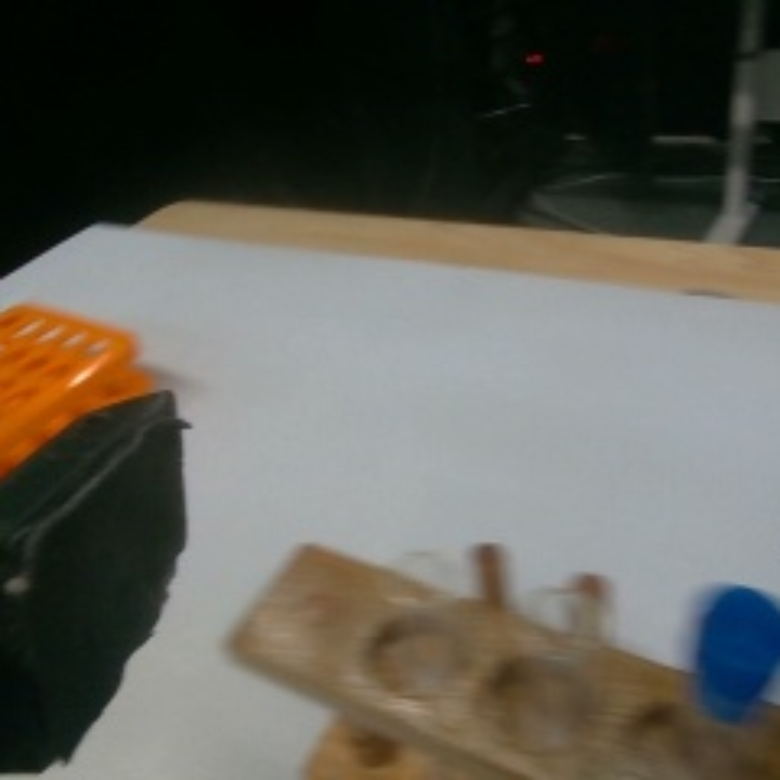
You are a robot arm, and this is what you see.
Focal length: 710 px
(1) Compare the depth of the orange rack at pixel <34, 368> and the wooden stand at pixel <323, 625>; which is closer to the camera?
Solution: The wooden stand.
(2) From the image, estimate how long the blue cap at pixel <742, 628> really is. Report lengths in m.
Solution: It's 0.022 m long.
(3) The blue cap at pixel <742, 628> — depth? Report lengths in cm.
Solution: Depth: 11.3 cm.
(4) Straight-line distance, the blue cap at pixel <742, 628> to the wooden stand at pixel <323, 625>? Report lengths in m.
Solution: That's roughly 0.096 m.
